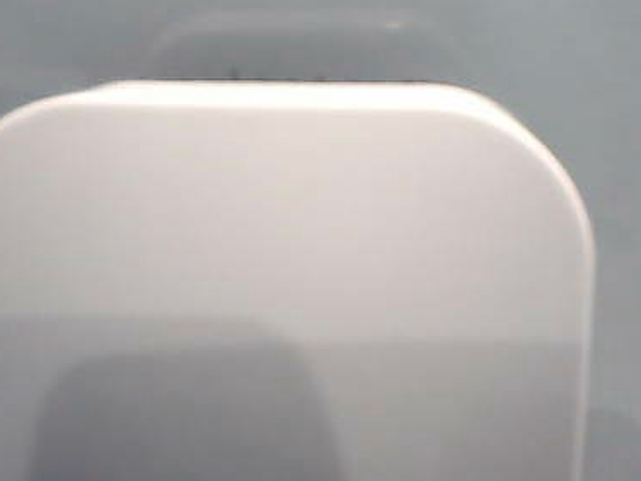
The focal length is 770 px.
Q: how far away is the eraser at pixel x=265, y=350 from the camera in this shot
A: about 79 mm
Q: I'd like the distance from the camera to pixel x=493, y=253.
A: about 75 mm
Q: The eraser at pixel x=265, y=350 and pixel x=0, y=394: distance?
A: about 27 mm
